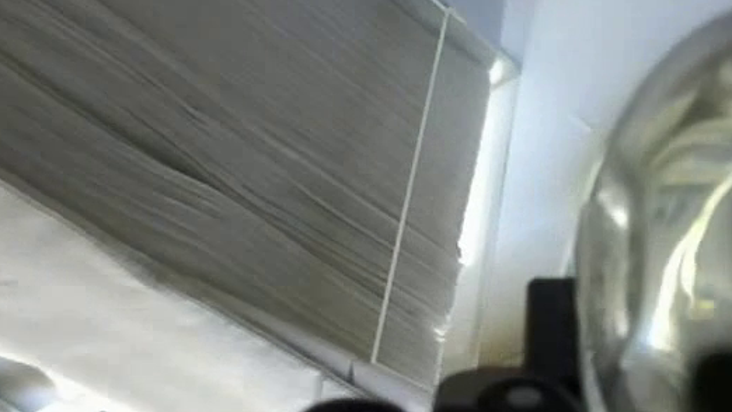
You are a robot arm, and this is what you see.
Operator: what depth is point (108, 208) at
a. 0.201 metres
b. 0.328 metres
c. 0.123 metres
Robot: b. 0.328 metres
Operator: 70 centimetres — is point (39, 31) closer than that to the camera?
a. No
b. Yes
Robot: b. Yes
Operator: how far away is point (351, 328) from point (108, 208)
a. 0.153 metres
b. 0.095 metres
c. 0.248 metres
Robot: b. 0.095 metres
